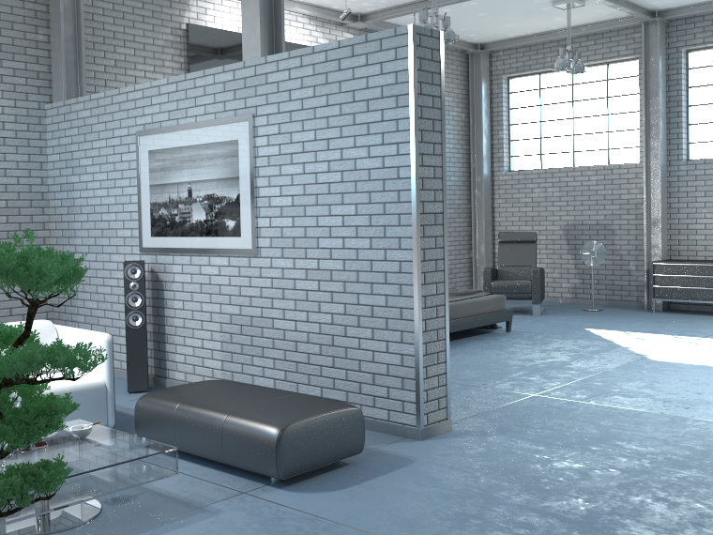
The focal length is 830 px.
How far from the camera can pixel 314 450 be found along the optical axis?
4346mm

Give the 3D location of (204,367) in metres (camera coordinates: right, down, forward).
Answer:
(-1.19, 0.78, 6.49)

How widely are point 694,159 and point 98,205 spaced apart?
787 cm

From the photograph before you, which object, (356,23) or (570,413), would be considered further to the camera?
(356,23)

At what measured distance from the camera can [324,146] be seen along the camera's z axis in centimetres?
547

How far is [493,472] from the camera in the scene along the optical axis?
4.42 meters

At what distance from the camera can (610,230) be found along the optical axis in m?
11.9

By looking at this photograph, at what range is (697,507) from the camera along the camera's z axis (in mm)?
3833

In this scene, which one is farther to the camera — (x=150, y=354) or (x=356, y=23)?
(x=356, y=23)

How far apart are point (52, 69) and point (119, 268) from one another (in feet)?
7.14

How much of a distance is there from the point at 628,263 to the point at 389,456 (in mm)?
7968

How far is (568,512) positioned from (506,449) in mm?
1033

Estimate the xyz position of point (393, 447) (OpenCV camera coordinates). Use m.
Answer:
(0.22, 1.06, 4.93)

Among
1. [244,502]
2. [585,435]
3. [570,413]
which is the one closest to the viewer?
[244,502]

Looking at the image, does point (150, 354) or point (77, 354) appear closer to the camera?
point (77, 354)

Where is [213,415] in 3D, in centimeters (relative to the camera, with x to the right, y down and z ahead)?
(-77, 80, 452)

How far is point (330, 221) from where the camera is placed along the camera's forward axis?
5.47 m

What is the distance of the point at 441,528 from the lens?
3.65 metres

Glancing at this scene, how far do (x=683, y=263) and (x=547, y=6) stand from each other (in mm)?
3733

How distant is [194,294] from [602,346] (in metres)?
4.21

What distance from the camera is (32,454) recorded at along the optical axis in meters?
3.87

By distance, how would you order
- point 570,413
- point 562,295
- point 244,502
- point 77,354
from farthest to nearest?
point 562,295, point 570,413, point 244,502, point 77,354

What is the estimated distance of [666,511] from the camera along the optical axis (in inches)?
149
